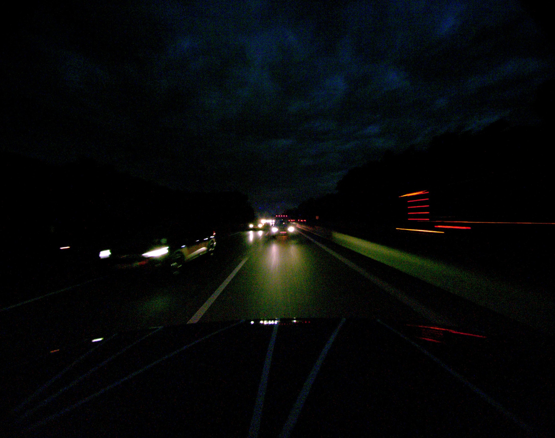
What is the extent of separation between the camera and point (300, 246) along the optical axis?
37.0 feet

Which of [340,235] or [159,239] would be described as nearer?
[159,239]

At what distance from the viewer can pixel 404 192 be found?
175 feet

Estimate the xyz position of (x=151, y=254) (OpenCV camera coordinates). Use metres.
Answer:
(-3.26, 0.85, 4.99)

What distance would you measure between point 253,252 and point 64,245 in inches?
340

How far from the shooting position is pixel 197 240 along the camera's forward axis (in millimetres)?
7076

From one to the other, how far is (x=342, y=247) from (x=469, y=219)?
34.0 ft

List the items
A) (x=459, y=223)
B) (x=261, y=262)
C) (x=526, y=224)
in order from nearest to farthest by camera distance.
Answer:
(x=261, y=262)
(x=526, y=224)
(x=459, y=223)

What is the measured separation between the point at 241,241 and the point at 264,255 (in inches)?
243

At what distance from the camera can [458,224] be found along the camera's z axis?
1633 cm

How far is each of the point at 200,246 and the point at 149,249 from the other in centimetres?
214

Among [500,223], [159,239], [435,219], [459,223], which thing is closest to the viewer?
[159,239]

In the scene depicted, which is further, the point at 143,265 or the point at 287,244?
the point at 287,244

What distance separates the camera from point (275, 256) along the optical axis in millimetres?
8744

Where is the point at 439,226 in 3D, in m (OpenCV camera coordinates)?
(13.16, 0.41, 15.99)

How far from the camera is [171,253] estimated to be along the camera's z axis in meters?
5.29

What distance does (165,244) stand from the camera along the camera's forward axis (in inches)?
220

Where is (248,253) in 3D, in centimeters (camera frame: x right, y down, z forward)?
(-147, 159, 960)

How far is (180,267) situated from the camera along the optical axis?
18.8ft

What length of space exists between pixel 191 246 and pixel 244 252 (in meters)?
3.76

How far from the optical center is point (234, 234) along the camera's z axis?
21693 millimetres

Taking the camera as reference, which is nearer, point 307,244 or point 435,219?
point 307,244

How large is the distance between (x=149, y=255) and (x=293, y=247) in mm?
7424
